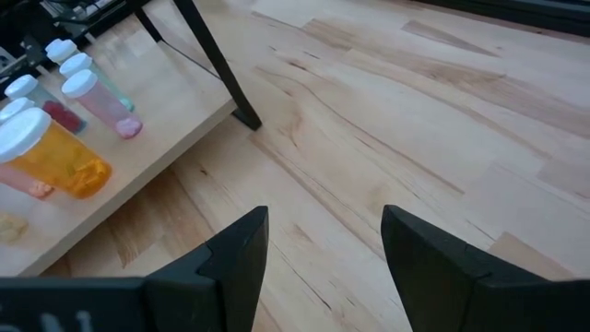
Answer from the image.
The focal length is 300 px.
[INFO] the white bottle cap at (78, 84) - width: 2.6 cm.
